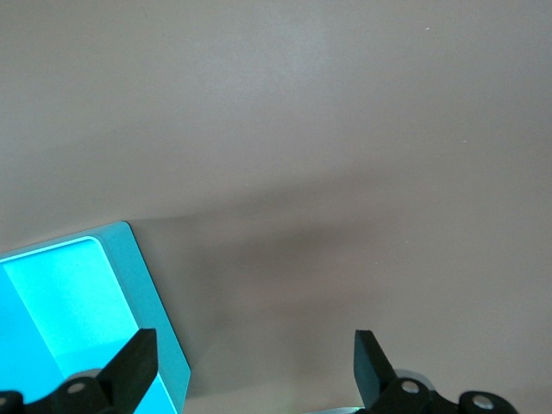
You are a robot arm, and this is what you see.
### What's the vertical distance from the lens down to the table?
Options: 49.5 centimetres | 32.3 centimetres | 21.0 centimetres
49.5 centimetres

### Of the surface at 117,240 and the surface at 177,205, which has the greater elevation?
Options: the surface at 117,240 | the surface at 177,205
the surface at 117,240

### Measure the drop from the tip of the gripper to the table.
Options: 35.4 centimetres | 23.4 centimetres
35.4 centimetres

